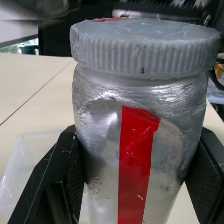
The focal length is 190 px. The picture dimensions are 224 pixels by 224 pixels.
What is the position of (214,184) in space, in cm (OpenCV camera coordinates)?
(3.4, 2.4, 6.0)

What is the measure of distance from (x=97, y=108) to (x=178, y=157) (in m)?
0.033

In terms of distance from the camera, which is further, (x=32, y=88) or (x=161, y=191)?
(x=32, y=88)

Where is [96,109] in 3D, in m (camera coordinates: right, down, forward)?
(-0.005, -0.001, 0.061)

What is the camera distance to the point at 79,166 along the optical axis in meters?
0.076

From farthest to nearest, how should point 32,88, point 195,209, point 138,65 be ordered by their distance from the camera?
1. point 32,88
2. point 195,209
3. point 138,65

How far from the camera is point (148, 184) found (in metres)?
0.068

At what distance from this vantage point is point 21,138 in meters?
0.225

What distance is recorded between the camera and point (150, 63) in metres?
0.052

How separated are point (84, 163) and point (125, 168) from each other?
0.020m

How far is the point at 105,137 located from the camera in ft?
0.207

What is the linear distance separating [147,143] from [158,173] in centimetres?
1.4

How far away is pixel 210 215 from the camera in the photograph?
0.206 ft

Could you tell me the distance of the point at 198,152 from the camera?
0.070 metres

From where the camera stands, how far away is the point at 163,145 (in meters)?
0.061

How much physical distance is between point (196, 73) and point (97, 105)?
32 millimetres

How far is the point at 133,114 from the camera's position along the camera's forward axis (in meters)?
0.058

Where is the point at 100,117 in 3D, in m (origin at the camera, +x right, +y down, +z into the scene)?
(-0.004, 0.002, 0.062)

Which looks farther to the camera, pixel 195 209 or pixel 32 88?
pixel 32 88

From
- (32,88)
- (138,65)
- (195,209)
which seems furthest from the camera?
(32,88)

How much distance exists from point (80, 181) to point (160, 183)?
3.2 centimetres
